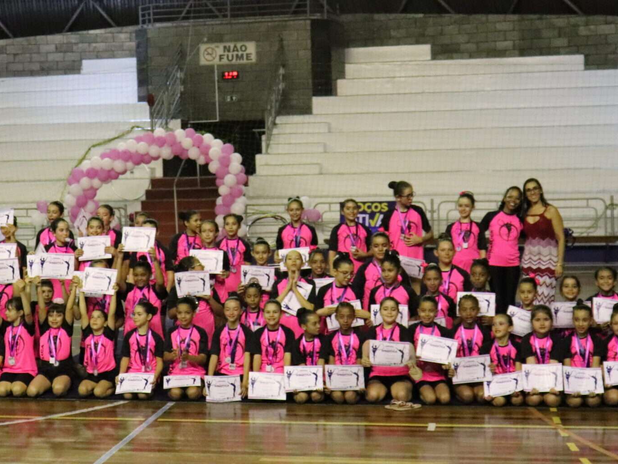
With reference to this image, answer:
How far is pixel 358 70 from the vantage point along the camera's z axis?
19.9m

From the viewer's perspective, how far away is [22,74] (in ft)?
71.7

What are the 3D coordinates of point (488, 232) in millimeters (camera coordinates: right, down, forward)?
(1804, 2, 10516)

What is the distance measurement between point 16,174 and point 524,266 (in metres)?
12.0

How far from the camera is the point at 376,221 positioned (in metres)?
15.1

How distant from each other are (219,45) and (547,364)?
12.8 meters

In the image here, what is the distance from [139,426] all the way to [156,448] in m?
0.66

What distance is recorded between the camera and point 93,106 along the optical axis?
20.1 metres

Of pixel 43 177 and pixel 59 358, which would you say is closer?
pixel 59 358

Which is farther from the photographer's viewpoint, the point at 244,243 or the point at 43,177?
the point at 43,177

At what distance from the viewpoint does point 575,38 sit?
20.5m

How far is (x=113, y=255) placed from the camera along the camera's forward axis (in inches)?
372

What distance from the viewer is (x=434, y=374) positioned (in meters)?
8.40

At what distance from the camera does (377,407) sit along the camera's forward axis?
810 centimetres

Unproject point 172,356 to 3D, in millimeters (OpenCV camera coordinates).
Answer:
(-1147, 1048, 8588)

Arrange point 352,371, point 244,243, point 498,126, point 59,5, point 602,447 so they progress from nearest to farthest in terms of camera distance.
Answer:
point 602,447
point 352,371
point 244,243
point 498,126
point 59,5

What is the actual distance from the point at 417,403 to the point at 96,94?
14.2 meters

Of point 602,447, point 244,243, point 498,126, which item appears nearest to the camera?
point 602,447

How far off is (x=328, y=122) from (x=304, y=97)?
86 cm

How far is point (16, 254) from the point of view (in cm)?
900

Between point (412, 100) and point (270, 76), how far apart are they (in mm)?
2702

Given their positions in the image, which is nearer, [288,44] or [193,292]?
[193,292]

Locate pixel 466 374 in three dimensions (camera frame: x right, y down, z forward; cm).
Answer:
(123, 111, 814)
